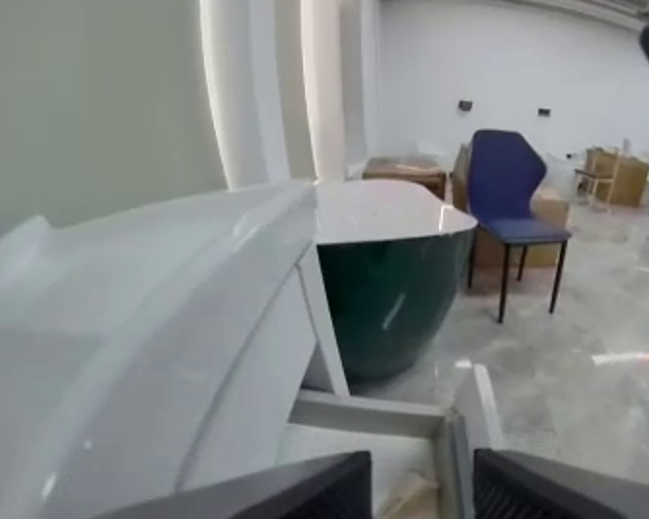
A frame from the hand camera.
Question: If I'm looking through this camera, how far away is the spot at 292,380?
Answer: It's about 9.3 in away.

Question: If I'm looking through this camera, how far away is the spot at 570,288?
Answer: It's about 48.9 in away.

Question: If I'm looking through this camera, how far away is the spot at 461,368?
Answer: It's about 37.9 in away.

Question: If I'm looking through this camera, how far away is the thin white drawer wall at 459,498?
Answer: It's about 7.8 in away.

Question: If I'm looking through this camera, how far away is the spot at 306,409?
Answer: It's about 13.1 in away.

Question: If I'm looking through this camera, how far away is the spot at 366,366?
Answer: It's about 31.0 in away.

